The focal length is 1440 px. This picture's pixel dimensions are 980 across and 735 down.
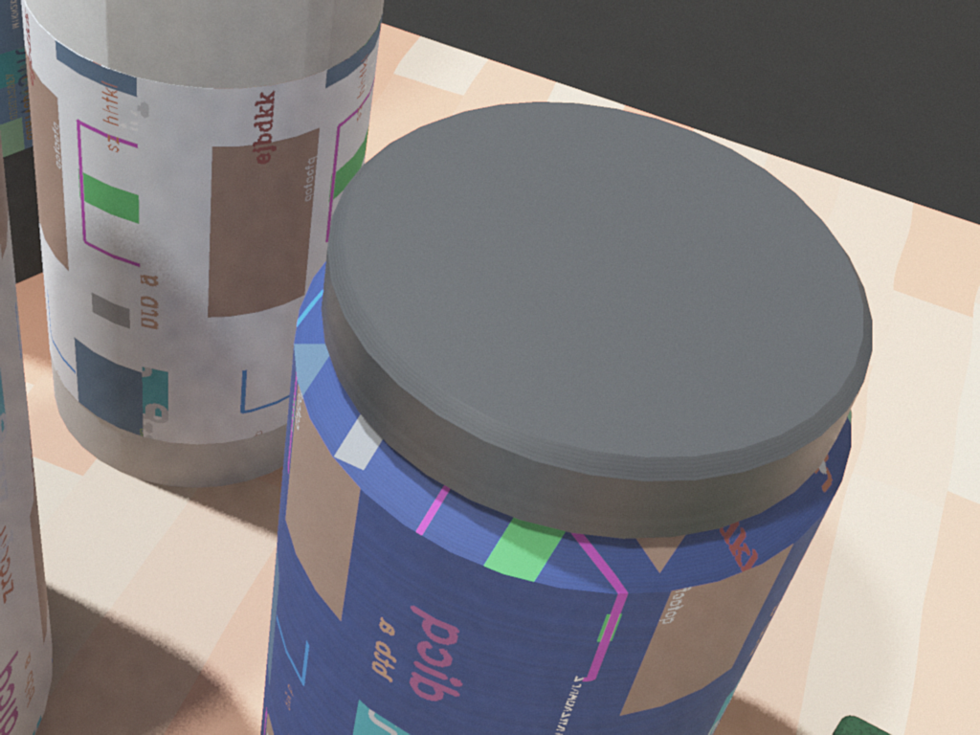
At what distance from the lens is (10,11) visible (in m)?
0.310

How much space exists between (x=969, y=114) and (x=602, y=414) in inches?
73.95

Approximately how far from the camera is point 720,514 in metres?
0.179

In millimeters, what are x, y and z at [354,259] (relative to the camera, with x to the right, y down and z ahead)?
(-17, -14, 186)

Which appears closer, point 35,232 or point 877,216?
point 35,232

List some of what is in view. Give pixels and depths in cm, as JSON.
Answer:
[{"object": "jar", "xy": [554, 430], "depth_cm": 17.0}]

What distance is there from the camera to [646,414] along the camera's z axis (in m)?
0.175

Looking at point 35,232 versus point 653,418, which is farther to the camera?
point 35,232

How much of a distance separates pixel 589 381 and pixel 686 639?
0.041 metres

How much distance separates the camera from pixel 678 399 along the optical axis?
177 millimetres

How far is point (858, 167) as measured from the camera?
1784mm

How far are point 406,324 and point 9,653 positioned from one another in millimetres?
110

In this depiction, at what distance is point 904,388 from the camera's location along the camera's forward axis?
387 millimetres

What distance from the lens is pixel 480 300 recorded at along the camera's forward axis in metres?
0.184

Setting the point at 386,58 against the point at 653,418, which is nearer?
the point at 653,418

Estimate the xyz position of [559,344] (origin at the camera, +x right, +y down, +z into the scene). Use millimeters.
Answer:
(9, -3, 181)

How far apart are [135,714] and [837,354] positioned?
0.543 feet

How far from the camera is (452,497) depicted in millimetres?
181
